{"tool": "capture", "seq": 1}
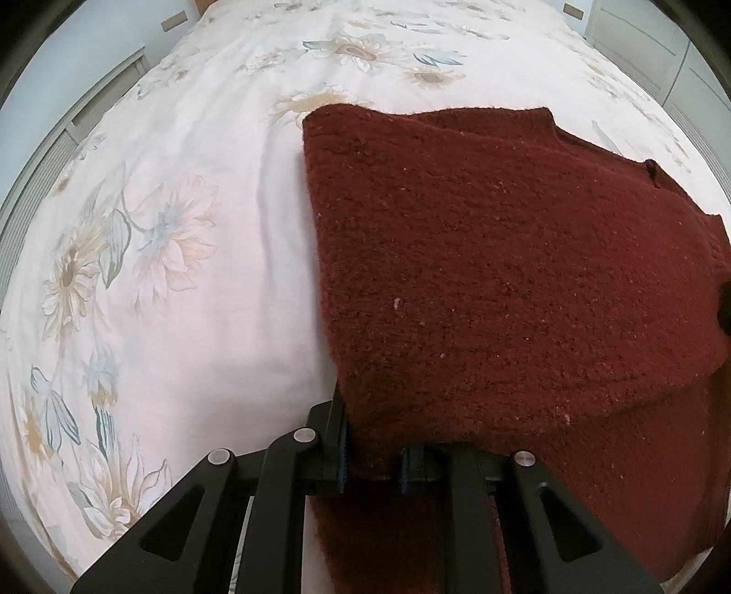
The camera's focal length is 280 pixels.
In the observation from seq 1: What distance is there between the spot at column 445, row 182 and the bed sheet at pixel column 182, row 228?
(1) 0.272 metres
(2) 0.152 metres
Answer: 2
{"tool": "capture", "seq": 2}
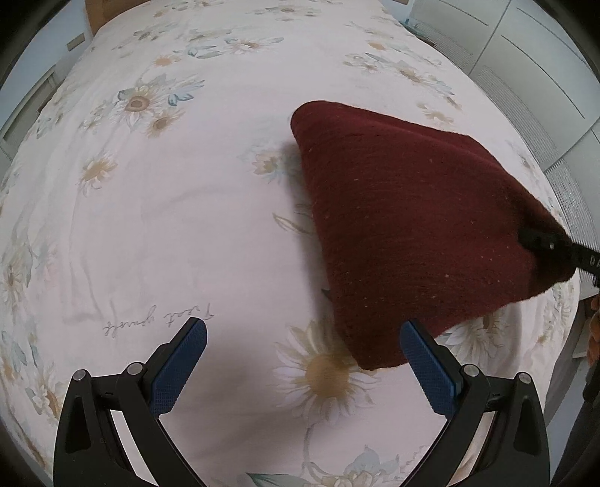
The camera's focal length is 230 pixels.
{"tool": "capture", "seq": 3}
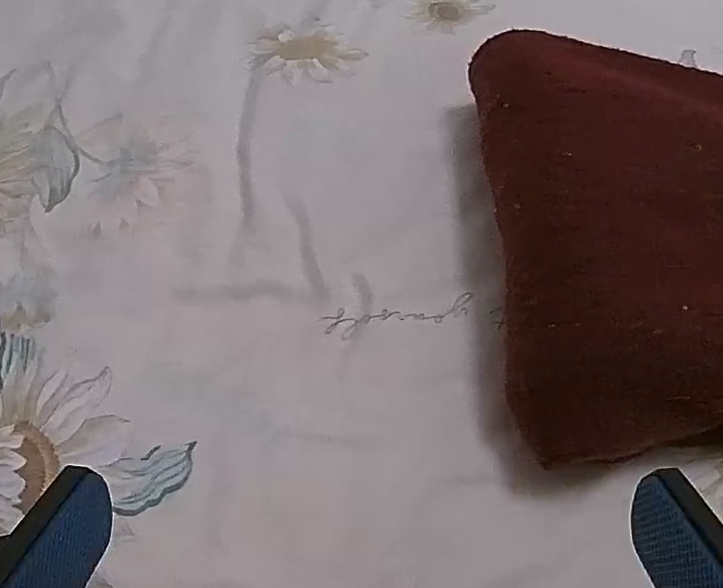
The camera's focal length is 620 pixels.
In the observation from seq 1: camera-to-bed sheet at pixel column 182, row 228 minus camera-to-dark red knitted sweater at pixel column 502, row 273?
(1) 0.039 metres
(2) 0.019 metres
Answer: 1
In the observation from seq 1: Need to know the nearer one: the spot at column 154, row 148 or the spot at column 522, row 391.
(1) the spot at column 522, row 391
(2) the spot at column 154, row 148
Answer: 1
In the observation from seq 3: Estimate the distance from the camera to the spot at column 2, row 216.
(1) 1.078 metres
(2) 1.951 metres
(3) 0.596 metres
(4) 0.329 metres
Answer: 4
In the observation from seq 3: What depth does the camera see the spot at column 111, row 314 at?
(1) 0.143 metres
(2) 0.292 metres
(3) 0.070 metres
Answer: 2
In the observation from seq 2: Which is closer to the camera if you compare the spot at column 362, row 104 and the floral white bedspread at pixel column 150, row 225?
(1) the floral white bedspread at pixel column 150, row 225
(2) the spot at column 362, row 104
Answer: 1
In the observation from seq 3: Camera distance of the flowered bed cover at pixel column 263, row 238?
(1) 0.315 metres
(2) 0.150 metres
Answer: 1
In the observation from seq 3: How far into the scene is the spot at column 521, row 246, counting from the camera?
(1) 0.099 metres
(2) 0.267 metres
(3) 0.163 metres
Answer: 2
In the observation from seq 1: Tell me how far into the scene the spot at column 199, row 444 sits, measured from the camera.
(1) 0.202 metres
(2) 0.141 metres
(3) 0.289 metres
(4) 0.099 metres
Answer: 4
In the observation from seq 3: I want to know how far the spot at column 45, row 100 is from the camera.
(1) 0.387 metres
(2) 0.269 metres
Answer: 1
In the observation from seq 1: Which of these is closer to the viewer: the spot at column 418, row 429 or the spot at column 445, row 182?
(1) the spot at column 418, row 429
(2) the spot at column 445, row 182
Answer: 1
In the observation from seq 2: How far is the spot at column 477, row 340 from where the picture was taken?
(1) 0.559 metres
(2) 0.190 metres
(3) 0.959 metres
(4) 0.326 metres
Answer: 2
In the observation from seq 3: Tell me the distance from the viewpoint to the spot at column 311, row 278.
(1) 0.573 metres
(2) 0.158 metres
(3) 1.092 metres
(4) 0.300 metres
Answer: 4
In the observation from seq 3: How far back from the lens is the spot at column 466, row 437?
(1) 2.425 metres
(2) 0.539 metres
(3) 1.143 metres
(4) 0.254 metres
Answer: 4
